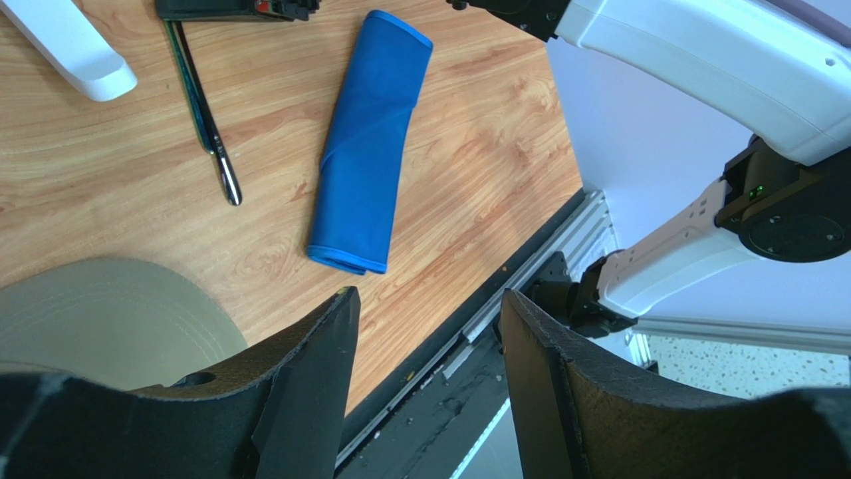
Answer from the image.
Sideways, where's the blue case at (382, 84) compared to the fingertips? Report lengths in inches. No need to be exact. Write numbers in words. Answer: two inches to the left
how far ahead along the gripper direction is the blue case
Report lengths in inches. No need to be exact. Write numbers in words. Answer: twelve inches
